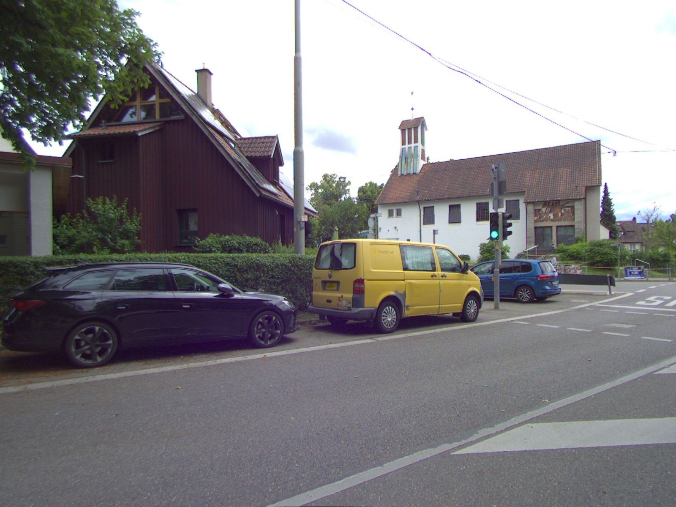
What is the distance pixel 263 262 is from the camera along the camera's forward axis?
10058 mm

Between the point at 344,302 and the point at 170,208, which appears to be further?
the point at 170,208

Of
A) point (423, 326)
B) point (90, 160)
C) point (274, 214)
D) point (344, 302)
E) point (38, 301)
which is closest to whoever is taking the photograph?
point (38, 301)

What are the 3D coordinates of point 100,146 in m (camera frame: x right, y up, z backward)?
(-8.85, 3.82, -15.25)

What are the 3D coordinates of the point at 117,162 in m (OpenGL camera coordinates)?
(-8.06, 3.21, -14.95)

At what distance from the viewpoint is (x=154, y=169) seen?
52.1ft

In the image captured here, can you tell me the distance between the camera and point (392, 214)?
55548 millimetres

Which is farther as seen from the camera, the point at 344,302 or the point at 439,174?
the point at 439,174

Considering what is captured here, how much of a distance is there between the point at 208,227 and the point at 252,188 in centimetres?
237

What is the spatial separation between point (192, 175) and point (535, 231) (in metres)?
40.0

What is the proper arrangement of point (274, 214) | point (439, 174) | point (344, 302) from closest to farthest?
point (344, 302)
point (274, 214)
point (439, 174)

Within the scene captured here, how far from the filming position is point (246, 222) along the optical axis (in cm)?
1561

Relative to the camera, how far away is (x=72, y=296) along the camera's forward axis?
565cm

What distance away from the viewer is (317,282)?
366 inches

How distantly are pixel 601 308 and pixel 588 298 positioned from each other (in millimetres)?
3287

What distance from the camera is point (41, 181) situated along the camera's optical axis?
37.9 ft

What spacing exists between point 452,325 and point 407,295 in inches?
50.0

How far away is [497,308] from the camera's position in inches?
509

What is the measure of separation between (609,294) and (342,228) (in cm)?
1210

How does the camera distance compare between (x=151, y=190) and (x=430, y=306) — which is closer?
(x=430, y=306)

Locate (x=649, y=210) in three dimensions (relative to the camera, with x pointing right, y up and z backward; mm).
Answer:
(49112, 6519, -67410)

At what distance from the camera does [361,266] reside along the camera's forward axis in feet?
27.9

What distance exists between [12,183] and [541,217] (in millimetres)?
45565
